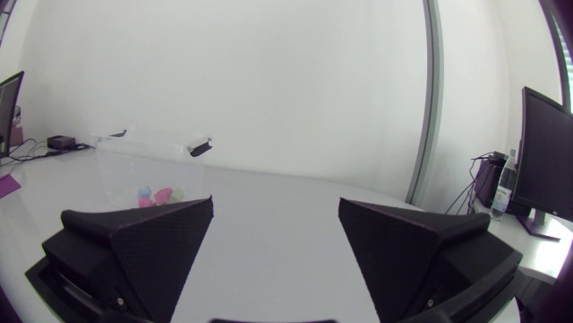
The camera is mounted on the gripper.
the container at [147, 166] depth value: 350 mm
closer one (the spot at pixel [181, 97], the spot at pixel [416, 170]): The spot at pixel [416, 170]
the container at [147, 166] → the spot at pixel [302, 138] length: 572 mm
